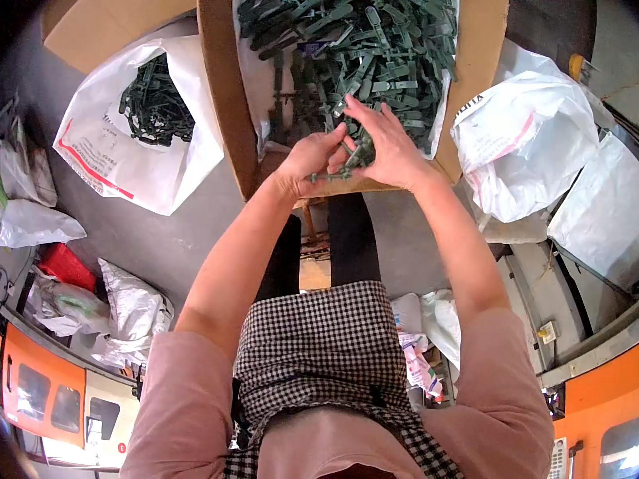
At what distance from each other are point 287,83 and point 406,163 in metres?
0.354

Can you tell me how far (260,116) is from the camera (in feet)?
1.743

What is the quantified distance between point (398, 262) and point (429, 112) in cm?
88.0

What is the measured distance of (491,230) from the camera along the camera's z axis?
0.726 meters

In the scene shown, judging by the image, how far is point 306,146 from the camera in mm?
317

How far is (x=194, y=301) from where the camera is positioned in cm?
25.8

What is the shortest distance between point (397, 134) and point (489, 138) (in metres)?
0.205

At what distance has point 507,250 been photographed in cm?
97.5

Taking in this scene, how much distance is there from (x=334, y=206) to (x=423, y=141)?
0.296m

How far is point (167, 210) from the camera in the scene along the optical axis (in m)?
0.400

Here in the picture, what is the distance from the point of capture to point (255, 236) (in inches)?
11.80

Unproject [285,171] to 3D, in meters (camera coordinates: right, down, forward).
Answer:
(-0.046, -0.092, 0.320)

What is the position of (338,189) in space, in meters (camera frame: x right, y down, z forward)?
(0.039, -0.106, 0.514)

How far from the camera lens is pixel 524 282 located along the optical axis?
0.880m

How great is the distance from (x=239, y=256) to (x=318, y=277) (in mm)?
598

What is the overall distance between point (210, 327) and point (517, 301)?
120.9cm

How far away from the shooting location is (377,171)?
33.3 cm

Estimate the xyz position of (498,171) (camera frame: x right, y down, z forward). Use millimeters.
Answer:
(477, -190, 514)
